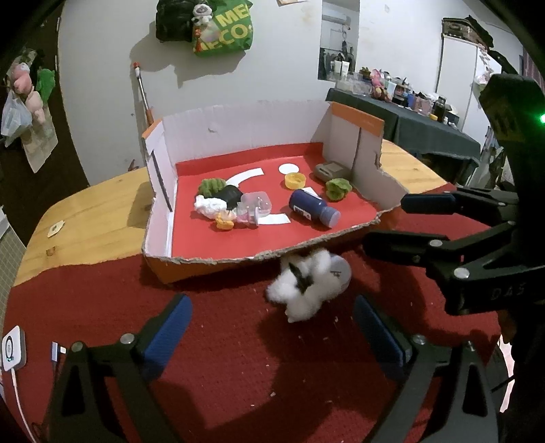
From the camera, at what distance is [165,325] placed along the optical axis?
3.07 inches

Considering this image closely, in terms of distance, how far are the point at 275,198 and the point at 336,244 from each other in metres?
0.104

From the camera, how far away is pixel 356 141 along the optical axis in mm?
271

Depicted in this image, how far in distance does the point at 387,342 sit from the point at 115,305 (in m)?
0.228

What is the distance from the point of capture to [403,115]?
0.746 meters

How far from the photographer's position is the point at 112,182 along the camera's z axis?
336 mm

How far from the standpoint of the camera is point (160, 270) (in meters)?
0.160

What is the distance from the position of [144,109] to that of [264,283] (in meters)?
1.294

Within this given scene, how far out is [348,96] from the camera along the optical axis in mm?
998

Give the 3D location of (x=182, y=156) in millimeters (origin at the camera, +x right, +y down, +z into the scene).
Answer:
(-143, -124, 290)

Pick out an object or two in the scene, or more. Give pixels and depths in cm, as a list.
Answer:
- red paper floor (238, 239): 21.8 cm
- red textured mat (221, 358): 13.8 cm

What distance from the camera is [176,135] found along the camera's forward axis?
0.865 feet

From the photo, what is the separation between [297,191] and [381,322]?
183 millimetres

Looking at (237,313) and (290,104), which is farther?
(290,104)

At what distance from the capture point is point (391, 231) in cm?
10.6

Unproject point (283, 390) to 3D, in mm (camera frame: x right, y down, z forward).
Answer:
(8, 113, 122)

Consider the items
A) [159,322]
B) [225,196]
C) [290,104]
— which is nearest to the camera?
[159,322]

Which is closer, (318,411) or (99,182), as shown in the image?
(318,411)
